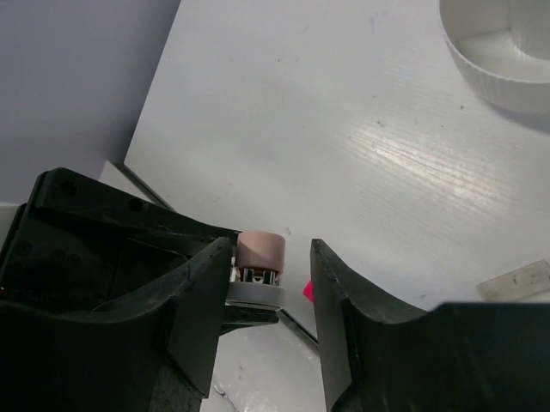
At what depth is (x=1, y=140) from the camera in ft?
1.751

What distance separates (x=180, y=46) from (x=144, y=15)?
11.2 cm

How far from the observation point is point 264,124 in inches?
17.41

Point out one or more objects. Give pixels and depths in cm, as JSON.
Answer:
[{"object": "small grey eraser", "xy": [515, 280], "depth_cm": 27.0}, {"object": "round white divided cup", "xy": [503, 51], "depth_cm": 27.3}]

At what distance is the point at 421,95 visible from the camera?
1.079 ft

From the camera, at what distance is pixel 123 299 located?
0.081m

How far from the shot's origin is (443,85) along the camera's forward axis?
1.043 ft

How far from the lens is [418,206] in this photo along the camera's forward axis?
0.323 metres

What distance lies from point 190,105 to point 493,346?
55.6 centimetres

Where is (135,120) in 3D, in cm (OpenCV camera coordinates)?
(-29.5, -16.6, 67.1)

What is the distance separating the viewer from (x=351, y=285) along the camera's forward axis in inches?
3.58

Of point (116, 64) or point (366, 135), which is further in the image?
point (116, 64)

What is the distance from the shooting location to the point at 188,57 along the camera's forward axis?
0.545 m

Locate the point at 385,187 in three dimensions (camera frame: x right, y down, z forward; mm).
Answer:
(105, -16, 344)

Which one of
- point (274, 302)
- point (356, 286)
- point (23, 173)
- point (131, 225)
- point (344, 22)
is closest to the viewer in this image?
point (356, 286)

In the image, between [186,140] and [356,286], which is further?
[186,140]

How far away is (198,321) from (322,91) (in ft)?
1.147

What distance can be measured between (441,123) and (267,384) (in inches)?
13.85
